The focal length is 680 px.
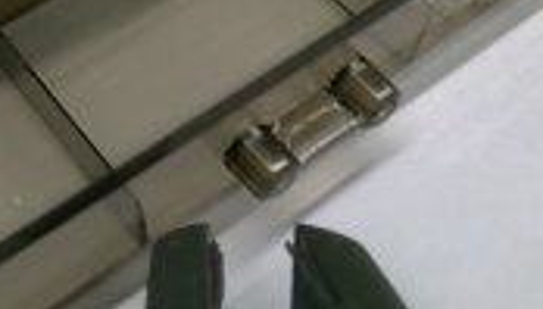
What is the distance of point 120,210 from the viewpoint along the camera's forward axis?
0.114 metres

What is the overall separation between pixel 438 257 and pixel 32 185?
83 mm

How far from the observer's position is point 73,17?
6.39 inches

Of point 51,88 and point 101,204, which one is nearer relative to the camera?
point 101,204

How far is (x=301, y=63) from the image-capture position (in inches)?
4.86

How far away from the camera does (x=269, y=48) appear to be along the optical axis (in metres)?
0.161

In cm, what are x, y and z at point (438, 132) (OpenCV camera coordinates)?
(3.5, -0.4, 15.2)

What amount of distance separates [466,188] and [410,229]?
0.051 feet

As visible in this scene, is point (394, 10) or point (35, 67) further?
point (35, 67)

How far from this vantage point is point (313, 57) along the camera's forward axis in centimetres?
12.4

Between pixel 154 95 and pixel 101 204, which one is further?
pixel 154 95

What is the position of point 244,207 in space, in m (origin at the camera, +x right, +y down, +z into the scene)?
(-0.006, 0.011, 0.138)

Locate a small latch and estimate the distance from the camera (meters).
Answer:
[316, 126], 0.131 meters

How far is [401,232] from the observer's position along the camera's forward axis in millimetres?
138

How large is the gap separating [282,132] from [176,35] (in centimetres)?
4.7

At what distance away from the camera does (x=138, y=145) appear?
14.4 cm

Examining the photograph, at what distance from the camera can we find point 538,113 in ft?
0.514

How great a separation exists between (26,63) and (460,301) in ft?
0.340
